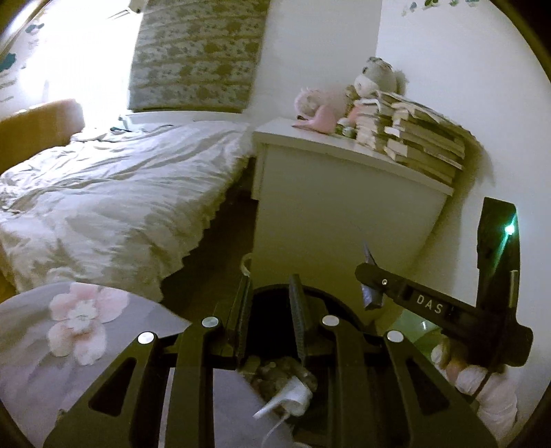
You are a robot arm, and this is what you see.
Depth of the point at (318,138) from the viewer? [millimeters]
The depth is 535 mm.
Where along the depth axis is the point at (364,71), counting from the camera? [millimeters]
843 mm.
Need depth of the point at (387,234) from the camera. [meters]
The point at (387,234) sits about 0.570 m away.
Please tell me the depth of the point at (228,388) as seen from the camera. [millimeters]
That's 187 mm.
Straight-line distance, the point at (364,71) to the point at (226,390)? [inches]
Looks like 53.9 in.
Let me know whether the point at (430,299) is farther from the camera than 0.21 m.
No.
